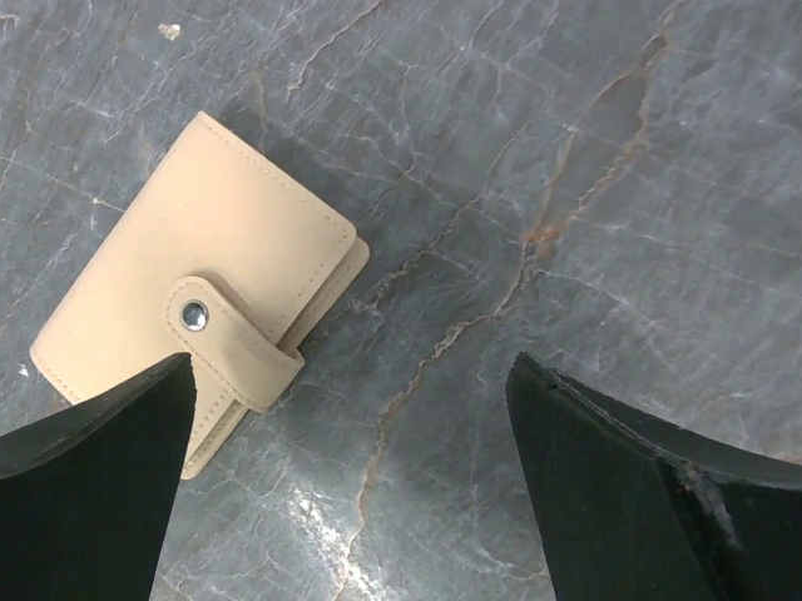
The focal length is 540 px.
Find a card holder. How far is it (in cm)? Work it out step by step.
Location: (227, 262)
Edge pixels: (108, 237), (298, 372)
Span in the image = √((298 - 108)² + (372 - 237)²) = 233 px
Real span ≈ 8.0 cm
Depth = focal length × real span / span in the image = 540 × 8.0 / 233 = 18.5 cm
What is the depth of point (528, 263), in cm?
16.8
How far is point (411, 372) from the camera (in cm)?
17.4
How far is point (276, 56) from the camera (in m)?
0.19
